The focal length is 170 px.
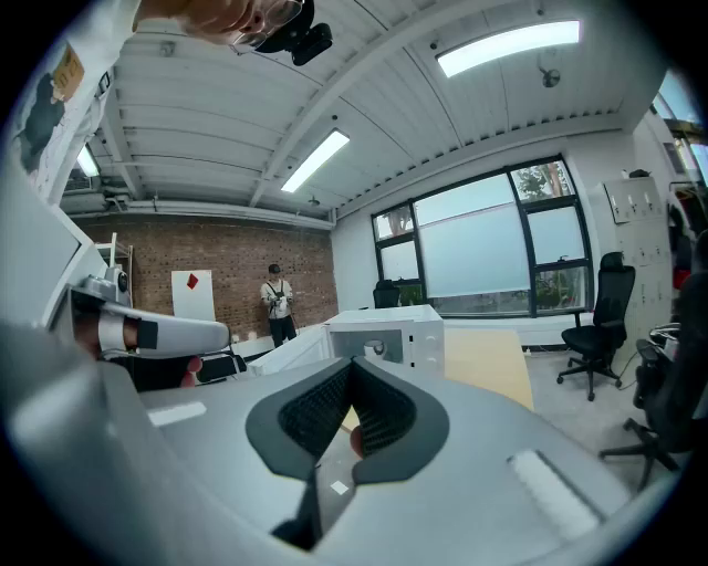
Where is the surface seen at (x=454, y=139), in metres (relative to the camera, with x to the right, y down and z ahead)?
(1.294, -1.844, 1.615)

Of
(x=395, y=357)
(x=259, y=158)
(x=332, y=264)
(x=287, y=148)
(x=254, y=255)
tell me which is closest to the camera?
(x=395, y=357)

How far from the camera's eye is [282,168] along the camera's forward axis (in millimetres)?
2020

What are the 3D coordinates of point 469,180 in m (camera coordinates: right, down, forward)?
(1.738, -1.520, 2.033)

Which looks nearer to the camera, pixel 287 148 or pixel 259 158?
pixel 287 148

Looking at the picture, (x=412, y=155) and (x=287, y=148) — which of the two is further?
(x=412, y=155)

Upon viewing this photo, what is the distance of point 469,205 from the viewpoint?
6.922ft

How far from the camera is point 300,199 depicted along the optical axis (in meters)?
2.948

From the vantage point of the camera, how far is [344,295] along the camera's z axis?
380.3 cm

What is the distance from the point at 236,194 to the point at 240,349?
2.655 meters

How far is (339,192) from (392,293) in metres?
2.072

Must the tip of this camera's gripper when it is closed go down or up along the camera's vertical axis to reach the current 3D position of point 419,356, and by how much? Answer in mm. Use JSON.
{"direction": "down", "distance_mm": 201}

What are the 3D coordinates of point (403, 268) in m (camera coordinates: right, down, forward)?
(0.875, -0.231, 2.972)

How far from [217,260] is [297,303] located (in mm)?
1651

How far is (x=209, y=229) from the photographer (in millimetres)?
2242

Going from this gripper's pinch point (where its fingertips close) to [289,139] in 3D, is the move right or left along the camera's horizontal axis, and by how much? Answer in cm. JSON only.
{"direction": "left", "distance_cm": 65.7}

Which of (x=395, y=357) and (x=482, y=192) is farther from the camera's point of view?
(x=482, y=192)

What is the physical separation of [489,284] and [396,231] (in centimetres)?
180.3

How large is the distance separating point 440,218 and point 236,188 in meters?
3.367

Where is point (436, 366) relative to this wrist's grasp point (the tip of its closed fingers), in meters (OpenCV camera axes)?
(0.276, 0.231, 0.382)

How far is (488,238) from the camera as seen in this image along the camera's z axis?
198.0cm

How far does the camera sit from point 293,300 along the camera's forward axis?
3189mm

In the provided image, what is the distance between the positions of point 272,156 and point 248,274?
194.2cm

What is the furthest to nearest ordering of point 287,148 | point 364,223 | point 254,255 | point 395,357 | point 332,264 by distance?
point 332,264 > point 364,223 > point 254,255 > point 287,148 > point 395,357

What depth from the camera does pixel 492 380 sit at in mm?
453

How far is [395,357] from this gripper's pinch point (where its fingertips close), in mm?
682

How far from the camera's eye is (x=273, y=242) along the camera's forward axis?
301.9 centimetres
